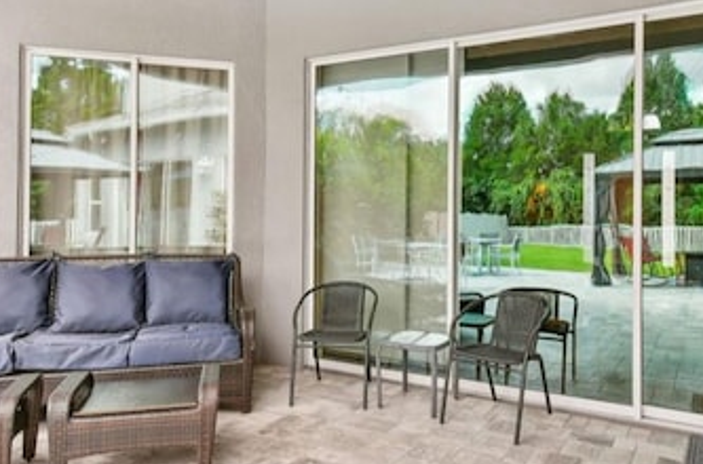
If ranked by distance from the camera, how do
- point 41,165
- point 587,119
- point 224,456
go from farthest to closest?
point 41,165 > point 587,119 > point 224,456

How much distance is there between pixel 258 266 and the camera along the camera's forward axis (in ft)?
16.9

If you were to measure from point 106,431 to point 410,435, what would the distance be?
169 centimetres

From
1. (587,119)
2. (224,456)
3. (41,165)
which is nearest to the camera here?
(224,456)

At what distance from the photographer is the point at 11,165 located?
447cm

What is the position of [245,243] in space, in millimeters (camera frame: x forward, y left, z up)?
(5078, 889, -87)

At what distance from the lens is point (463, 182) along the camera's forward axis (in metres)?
4.33

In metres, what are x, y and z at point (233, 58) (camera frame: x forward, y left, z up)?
(4.98, 1.00, 1.48)

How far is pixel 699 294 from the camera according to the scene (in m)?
3.54

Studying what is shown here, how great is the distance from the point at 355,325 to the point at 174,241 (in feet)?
5.57

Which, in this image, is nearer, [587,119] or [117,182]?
[587,119]

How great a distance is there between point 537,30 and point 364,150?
1.64 meters

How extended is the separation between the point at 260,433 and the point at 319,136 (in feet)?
8.07

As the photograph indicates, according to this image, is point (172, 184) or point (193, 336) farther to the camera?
point (172, 184)

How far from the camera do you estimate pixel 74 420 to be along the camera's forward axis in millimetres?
2773

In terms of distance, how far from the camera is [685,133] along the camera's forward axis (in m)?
3.51

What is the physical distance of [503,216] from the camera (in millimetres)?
4187

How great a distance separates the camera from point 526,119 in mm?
4086

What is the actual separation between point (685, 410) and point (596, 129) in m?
1.82

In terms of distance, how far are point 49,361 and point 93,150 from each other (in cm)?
183

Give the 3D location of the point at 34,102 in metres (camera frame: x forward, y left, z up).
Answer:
(4.57, 2.41, 1.00)

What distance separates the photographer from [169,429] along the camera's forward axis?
288cm

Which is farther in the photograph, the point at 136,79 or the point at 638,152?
the point at 136,79
